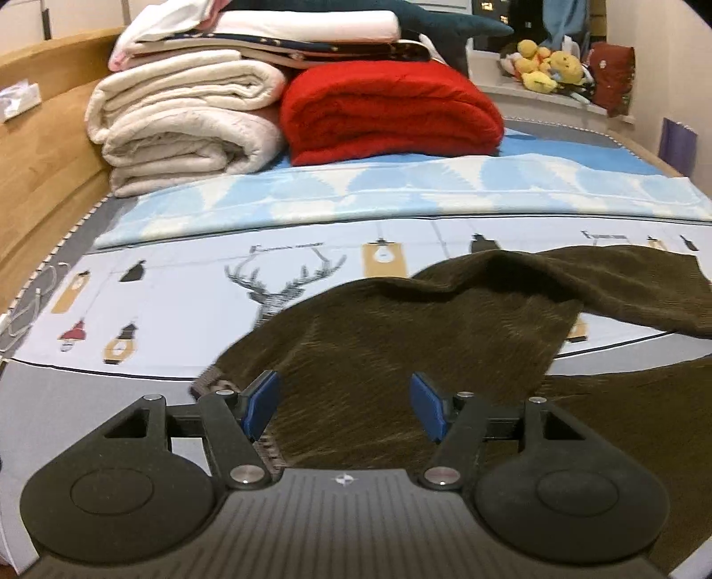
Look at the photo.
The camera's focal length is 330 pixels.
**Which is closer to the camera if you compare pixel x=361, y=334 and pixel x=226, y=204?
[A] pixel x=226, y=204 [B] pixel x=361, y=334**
B

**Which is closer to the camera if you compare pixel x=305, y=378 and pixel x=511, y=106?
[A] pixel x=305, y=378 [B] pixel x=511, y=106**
A

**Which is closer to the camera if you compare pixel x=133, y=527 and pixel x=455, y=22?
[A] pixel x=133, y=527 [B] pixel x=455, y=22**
A

